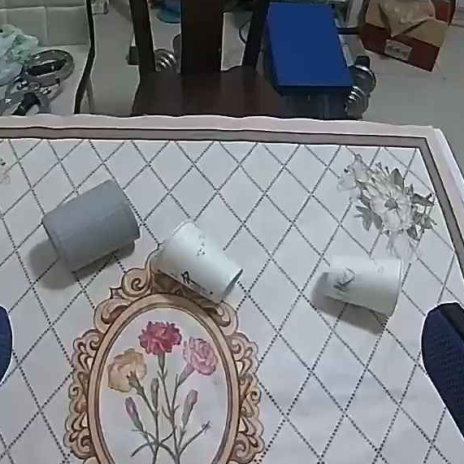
If the grey cup @ 90,236 were moved slightly leftward in the frame, would it get farther from the white cup @ 200,262 in the image?
yes
For the slowest grab of the grey cup @ 90,236, should the gripper parked at the right or left edge of the picture be used?
right
